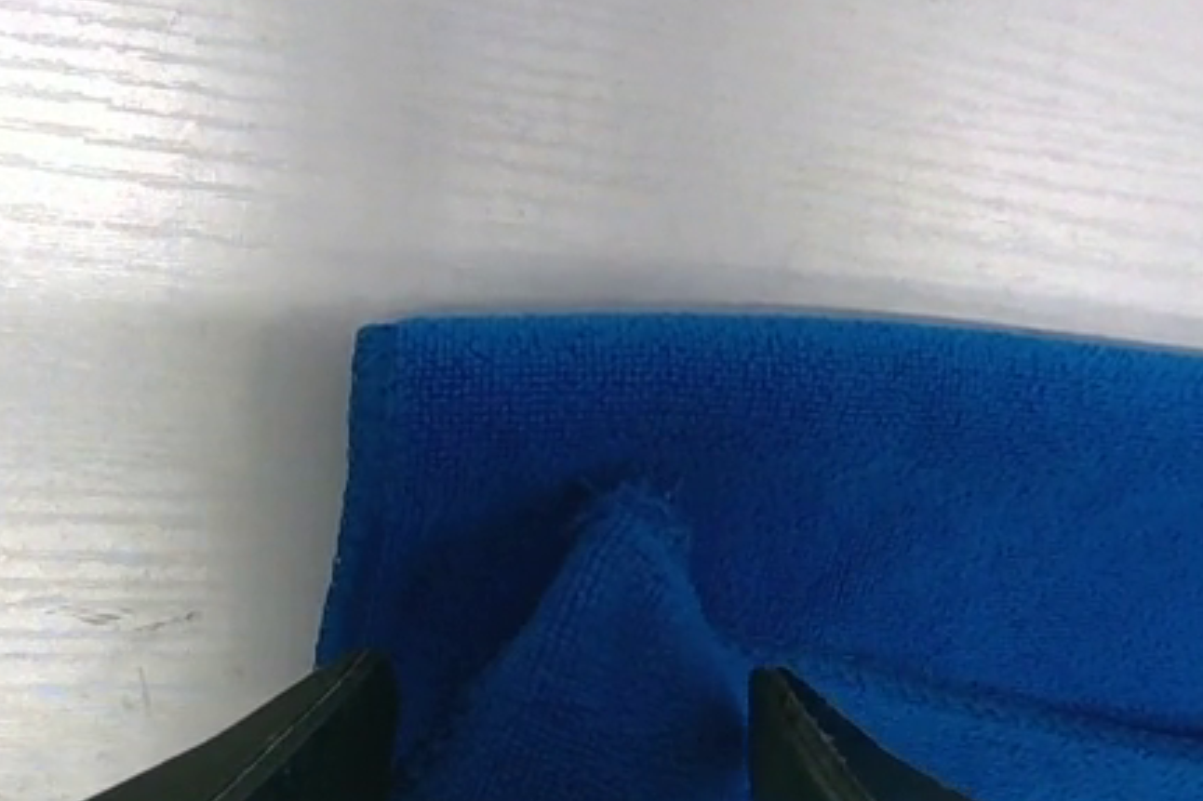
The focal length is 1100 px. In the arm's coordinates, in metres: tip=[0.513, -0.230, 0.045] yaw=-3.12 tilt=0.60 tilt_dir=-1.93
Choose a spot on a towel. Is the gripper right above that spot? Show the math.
Towel: at (1162, 601)
Going straight down, the gripper lands at: (560, 675)
Gap right in the image ≈ 0.105 m
Gap up in the image ≈ -0.002 m
Image right, in the arm's axes = (cos(yaw), sin(yaw)) = (cos(-3.12), sin(-3.12)) = (-1.000, -0.022)
Image up, in the arm's axes = (-sin(yaw), cos(yaw)) = (0.022, -1.000)
Move = gap right × image right + gap up × image up = 0.105 × (-1.000, -0.022) + (-0.002) × (0.022, -1.000) = (-0.105, 0.000) m
Target = tip + move = (0.513, -0.230) + (-0.105, 0.000) = (0.408, -0.230) m
Distance to move = √((-0.105)² + 0.000²) = 0.105 m
Lined up (within 0.02 m)? 0.105 ≥ 0.02, so no
